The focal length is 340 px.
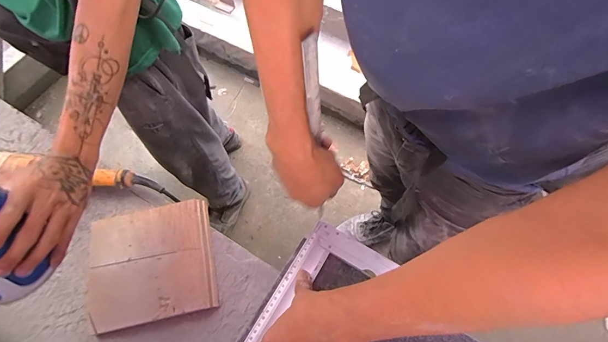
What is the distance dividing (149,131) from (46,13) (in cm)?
31.4

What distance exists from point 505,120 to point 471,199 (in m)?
0.253

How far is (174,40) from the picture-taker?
2.070ft

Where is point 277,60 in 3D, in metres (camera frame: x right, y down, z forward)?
(-0.026, -0.109, 0.340)

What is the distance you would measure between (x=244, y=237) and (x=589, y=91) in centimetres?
125.1

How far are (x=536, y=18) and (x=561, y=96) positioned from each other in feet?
0.230

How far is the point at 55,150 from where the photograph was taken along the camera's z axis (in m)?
0.411

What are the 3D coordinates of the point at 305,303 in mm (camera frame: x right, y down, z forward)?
(2, 143, 369)

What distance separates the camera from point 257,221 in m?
1.367

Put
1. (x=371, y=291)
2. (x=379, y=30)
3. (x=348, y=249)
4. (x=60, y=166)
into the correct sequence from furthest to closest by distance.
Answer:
1. (x=348, y=249)
2. (x=60, y=166)
3. (x=371, y=291)
4. (x=379, y=30)

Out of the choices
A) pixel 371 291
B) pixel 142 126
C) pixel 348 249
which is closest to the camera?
pixel 371 291

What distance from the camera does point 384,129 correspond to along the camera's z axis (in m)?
0.576

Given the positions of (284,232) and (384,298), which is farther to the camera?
(284,232)

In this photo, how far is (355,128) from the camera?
149.3 cm

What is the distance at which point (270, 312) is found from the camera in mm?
474

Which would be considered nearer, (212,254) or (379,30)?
(379,30)

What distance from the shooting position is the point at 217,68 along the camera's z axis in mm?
1649

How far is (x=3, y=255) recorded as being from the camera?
338mm

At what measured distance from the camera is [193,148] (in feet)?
2.936

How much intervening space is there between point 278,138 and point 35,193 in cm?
26.6

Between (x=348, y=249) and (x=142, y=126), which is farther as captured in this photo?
(x=142, y=126)

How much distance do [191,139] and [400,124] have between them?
564 millimetres

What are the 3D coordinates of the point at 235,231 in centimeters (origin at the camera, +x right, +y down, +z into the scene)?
(-27.0, 23.8, 134.9)
